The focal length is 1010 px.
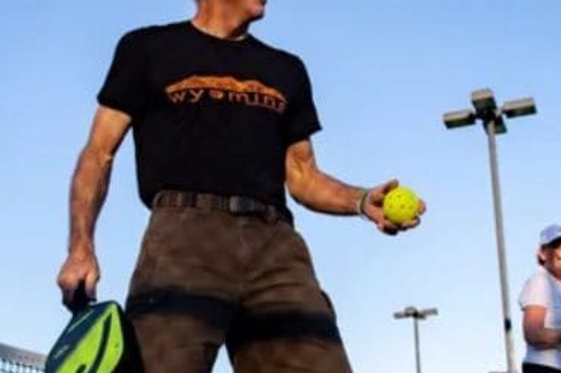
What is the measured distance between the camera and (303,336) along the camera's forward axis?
3.31 m

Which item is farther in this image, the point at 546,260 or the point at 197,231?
the point at 546,260

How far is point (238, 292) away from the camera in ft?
10.8

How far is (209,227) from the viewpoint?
330 cm

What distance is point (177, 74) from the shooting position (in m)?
3.50

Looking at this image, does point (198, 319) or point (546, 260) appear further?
point (546, 260)

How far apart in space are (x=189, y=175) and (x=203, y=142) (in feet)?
0.41

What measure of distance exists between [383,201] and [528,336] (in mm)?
2361

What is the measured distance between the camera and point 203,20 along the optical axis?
3762 mm

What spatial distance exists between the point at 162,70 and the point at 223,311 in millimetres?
873

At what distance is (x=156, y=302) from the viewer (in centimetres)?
315

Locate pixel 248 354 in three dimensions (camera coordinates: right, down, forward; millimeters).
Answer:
(-106, 560, 3368)

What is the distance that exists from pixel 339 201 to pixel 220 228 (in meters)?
0.62

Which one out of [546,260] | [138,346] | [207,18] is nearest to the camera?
[138,346]

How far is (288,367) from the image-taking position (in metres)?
3.29

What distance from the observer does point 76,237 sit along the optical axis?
3.25 meters

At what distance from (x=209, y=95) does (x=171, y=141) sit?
8.2 inches

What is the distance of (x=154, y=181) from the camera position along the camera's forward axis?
3.44m

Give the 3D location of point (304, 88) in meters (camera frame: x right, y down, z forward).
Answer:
(0.09, -0.38, 3.90)

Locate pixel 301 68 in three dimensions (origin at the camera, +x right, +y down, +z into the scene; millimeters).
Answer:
(83, -458, 3947)

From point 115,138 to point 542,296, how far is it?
3.09m

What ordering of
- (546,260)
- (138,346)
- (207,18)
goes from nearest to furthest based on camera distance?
(138,346)
(207,18)
(546,260)
